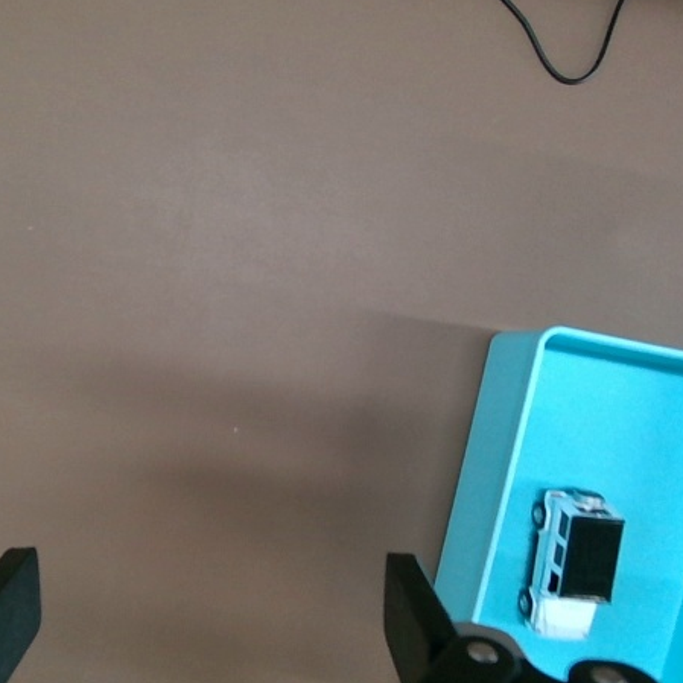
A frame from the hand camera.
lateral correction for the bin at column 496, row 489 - Right.
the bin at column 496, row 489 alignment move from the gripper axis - Right: 7.4 in, down: 2.7 in.
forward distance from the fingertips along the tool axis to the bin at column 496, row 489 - 10.0 in.
